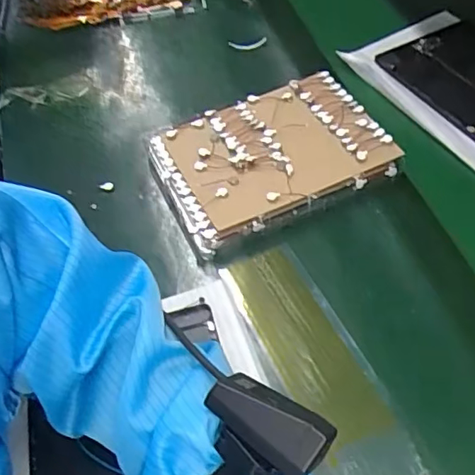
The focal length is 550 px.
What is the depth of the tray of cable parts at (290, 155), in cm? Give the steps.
Endpoints: (169, 207), (368, 113)
Real span: about 22.4 cm
Span in the image = sqrt((368 - 169)^2 + (207 - 113)^2) = 220 px
Distance from the camera = focal length * real span / span in the image = 550 * 22.4 / 220 = 56.0 cm
